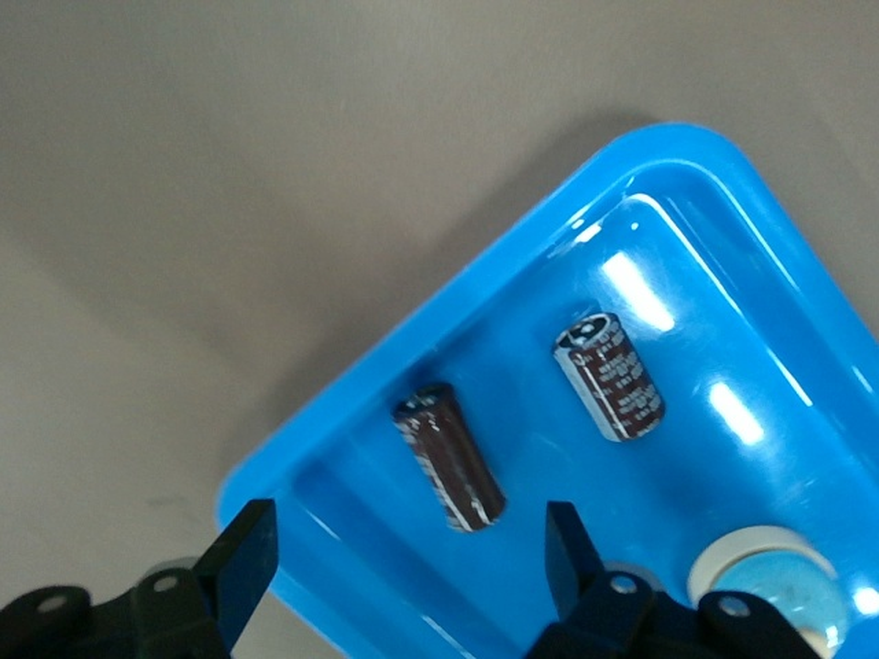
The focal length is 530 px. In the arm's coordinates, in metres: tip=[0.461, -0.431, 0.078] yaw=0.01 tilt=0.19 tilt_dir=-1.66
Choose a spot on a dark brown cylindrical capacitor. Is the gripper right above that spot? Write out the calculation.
Dark brown cylindrical capacitor: at (429, 418)
Spot straight below the gripper: (421, 449)
Gap right in the image ≈ 0.004 m
Gap up in the image ≈ 0.014 m
Image right, in the arm's axes = (cos(yaw), sin(yaw)) = (cos(0.01), sin(0.01)) = (1.000, 0.010)
Image up, in the arm's axes = (-sin(yaw), cos(yaw)) = (-0.010, 1.000)
Move = gap right * image right + gap up * image up = 0.004 * (1.000, 0.010) + 0.014 * (-0.010, 1.000) = (0.004, 0.014) m
Goal = tip + move = (0.461, -0.431) + (0.004, 0.014) = (0.465, -0.417) m
Length of the move = sqrt(0.004^2 + 0.014^2) = 0.015 m
Lined up (within 0.02 m)? 0.015 < 0.02, so yes
